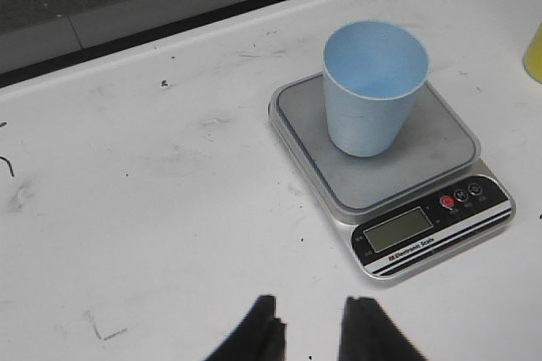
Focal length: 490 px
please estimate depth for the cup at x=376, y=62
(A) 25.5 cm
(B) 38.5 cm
(B) 38.5 cm
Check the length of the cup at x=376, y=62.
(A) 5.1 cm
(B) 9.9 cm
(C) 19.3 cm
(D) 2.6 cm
(B) 9.9 cm
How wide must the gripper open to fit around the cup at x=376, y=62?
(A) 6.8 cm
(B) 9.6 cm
(A) 6.8 cm
